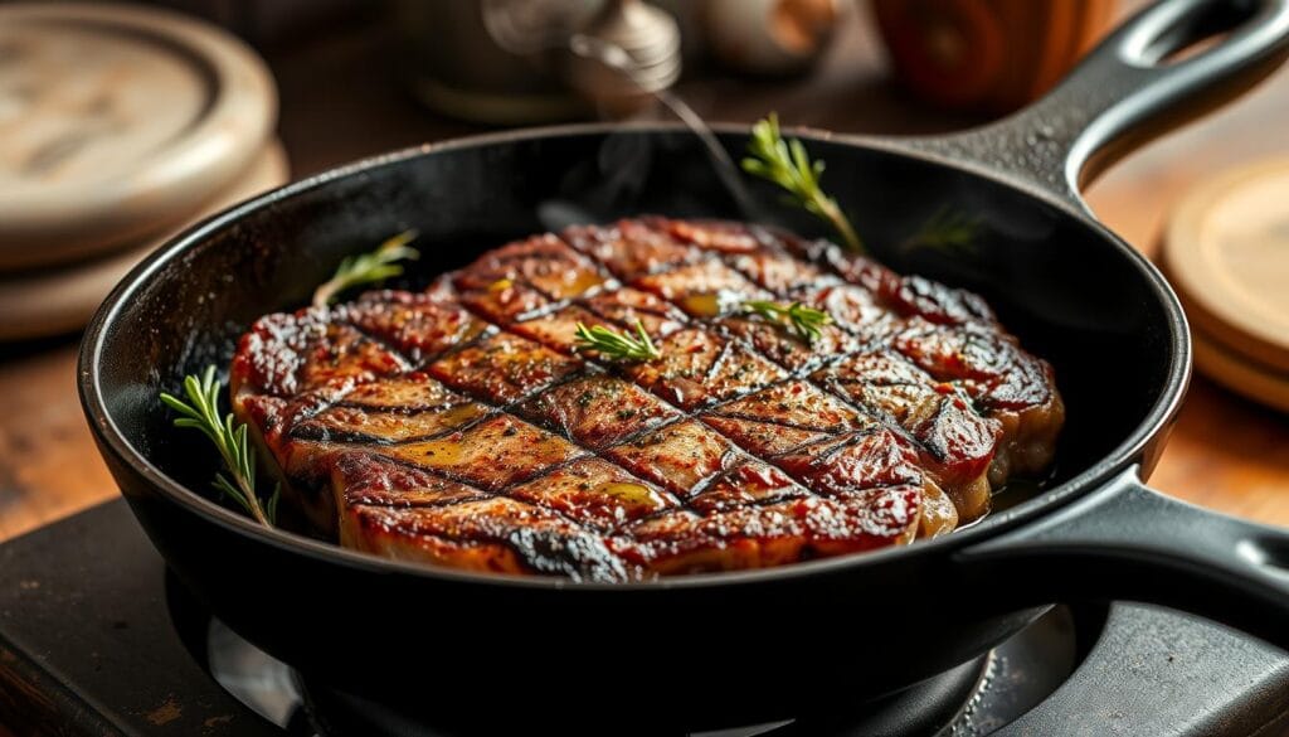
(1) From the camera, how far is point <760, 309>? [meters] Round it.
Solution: 0.59 m
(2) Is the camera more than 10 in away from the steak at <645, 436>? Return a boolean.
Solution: True
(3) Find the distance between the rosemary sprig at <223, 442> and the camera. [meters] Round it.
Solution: 0.55 m
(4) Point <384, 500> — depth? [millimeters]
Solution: 512 mm
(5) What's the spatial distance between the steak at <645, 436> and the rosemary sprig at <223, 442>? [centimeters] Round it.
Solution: 10 cm
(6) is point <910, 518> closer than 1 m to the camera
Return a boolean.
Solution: True
